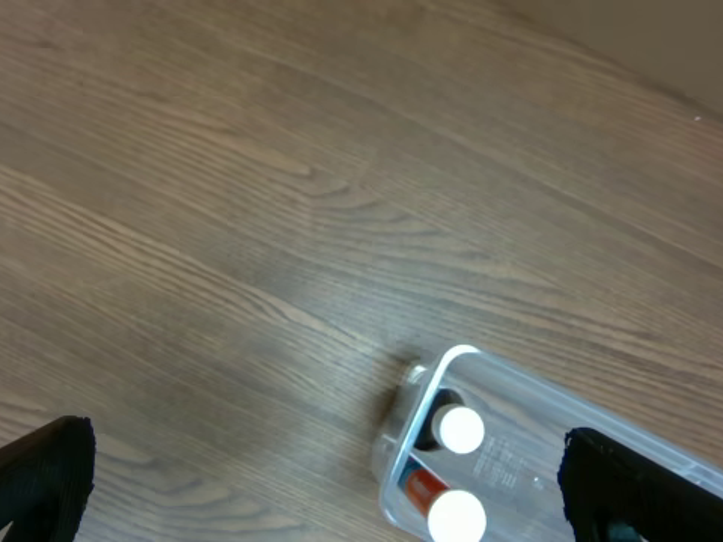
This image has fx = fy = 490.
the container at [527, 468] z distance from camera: 45 centimeters
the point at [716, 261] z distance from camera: 52 centimeters
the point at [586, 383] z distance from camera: 47 centimeters
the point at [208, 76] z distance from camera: 44 centimeters
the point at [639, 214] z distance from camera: 51 centimeters
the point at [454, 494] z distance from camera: 29 centimeters
